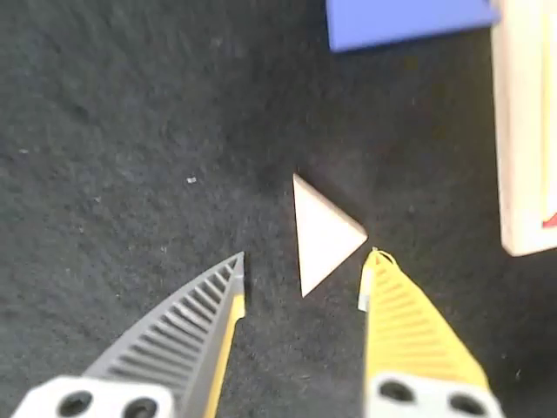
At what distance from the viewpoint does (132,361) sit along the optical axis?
0.08 m

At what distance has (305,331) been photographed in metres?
0.17

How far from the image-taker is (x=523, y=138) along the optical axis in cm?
12.6

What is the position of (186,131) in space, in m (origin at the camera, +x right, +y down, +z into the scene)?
(-0.027, -0.024, 0.130)

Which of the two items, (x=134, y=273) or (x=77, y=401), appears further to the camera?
(x=134, y=273)

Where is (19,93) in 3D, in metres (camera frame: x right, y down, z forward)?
(-0.078, -0.034, 0.123)

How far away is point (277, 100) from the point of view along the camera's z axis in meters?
0.13

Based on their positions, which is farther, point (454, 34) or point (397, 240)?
point (397, 240)

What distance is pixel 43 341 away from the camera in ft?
0.56

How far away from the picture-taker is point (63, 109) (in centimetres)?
12.6

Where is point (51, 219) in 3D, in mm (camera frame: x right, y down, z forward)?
(-79, 5, 144)

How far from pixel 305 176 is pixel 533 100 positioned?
0.07 meters

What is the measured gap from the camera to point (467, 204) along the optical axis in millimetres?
145

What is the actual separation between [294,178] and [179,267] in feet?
0.19

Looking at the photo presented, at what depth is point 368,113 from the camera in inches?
5.09

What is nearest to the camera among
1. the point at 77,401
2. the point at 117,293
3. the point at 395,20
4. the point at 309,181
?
the point at 77,401

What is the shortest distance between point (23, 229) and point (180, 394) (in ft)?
0.35

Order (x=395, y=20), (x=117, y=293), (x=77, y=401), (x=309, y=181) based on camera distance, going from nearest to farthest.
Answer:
1. (x=77, y=401)
2. (x=395, y=20)
3. (x=309, y=181)
4. (x=117, y=293)

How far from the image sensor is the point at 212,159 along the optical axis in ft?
0.44

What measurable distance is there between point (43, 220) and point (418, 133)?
0.14 metres

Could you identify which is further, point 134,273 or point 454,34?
point 134,273

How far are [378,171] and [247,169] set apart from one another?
4.6cm

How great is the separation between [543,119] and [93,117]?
0.14m
